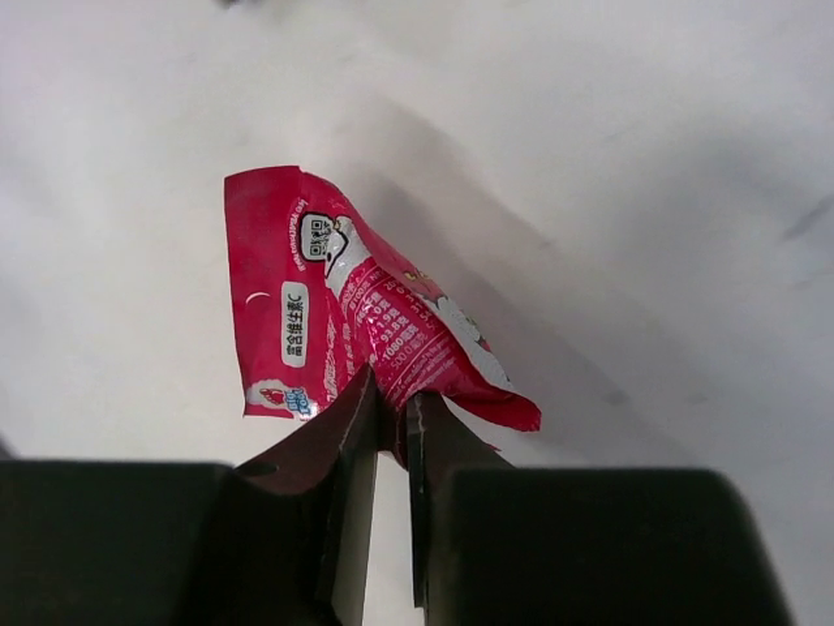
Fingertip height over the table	3.1 cm.
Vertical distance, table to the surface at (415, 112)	0.0 cm.
